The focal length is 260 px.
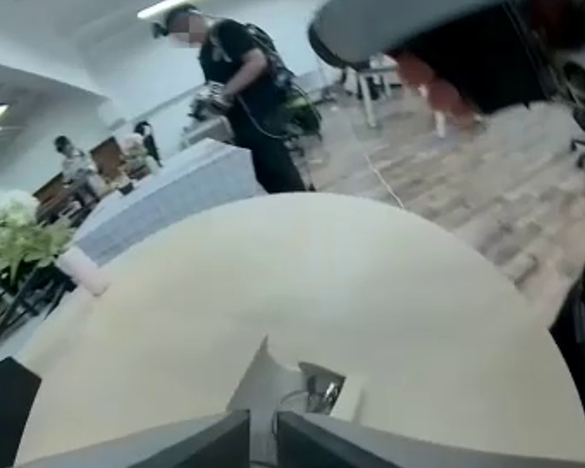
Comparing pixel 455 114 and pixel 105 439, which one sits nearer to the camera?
pixel 455 114

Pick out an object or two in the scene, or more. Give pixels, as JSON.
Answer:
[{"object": "thin-framed glasses", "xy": [319, 393]}]

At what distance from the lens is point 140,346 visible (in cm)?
31.3

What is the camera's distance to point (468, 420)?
0.490 feet

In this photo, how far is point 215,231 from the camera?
541 millimetres

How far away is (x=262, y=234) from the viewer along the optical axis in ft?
1.546

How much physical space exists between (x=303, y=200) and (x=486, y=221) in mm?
1640

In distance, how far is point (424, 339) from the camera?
0.726 ft

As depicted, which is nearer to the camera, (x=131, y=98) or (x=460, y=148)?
(x=460, y=148)

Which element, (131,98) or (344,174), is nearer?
(344,174)

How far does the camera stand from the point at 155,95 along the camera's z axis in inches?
166.55

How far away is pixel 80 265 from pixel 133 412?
1.255 ft

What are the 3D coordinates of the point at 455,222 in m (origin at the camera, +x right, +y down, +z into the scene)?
(1.093, -0.107, 1.648)

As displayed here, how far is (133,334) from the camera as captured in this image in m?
0.338

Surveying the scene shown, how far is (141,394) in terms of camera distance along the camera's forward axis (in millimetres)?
241

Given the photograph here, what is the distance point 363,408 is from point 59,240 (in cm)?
61.1

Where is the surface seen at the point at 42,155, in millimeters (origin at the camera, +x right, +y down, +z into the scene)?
(-4351, -1636, 3476)

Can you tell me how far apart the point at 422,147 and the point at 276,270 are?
2991 mm
